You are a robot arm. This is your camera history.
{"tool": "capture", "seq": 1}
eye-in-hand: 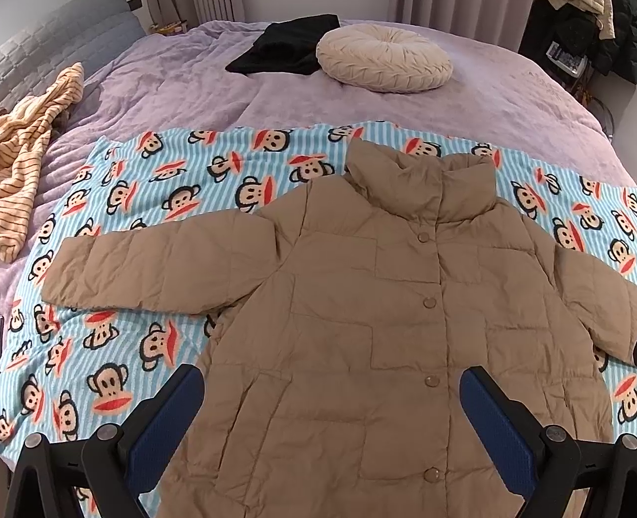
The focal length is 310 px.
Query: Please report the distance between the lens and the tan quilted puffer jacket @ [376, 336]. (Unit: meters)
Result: approximately 0.338m
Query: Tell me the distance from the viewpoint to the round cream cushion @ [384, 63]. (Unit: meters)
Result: approximately 0.606m
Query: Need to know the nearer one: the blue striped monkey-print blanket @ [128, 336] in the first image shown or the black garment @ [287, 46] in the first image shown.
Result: the blue striped monkey-print blanket
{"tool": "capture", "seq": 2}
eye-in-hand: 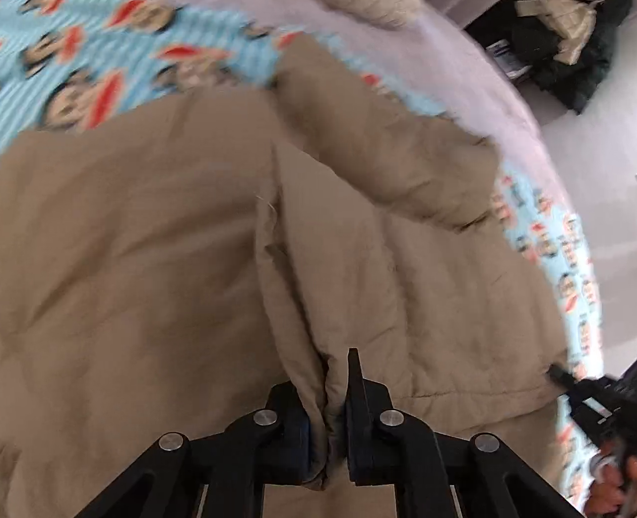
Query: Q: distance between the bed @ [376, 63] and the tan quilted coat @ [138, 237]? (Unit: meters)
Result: approximately 0.397m
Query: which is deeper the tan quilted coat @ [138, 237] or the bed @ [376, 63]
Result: the bed
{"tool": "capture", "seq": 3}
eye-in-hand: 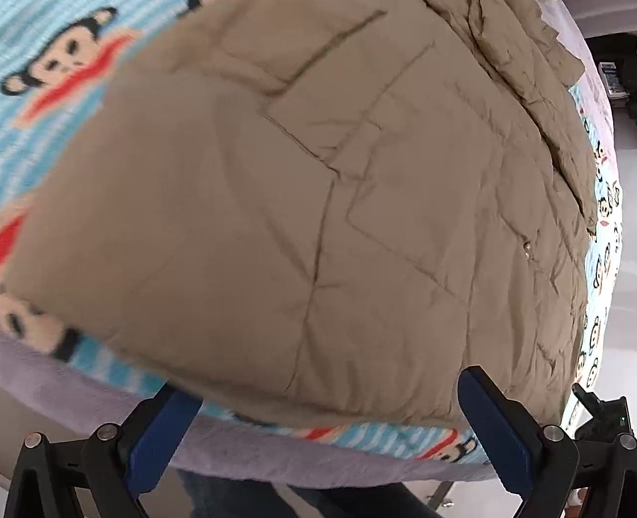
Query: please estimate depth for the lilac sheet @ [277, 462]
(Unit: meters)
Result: approximately 0.144m
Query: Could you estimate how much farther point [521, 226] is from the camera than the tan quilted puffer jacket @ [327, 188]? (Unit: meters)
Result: approximately 0.082m
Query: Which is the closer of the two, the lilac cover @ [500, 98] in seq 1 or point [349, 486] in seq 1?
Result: point [349, 486] in seq 1
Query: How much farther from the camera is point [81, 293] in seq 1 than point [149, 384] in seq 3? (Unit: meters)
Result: 0.294m
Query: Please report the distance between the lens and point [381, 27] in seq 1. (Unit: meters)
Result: approximately 0.722m
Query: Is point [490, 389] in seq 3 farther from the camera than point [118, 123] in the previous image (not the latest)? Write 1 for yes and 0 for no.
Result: 0
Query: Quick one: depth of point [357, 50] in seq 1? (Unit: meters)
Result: approximately 0.616m
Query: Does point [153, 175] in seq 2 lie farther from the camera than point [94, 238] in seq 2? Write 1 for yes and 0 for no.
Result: 1
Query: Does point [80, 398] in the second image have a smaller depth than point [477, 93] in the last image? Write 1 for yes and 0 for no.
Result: 1
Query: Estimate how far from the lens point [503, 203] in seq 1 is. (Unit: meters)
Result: approximately 0.423m
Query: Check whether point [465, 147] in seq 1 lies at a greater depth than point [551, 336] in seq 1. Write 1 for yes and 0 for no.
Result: 1
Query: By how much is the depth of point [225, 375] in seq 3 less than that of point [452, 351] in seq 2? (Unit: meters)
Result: 0.086m
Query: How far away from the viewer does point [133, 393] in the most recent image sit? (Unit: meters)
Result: approximately 0.102m
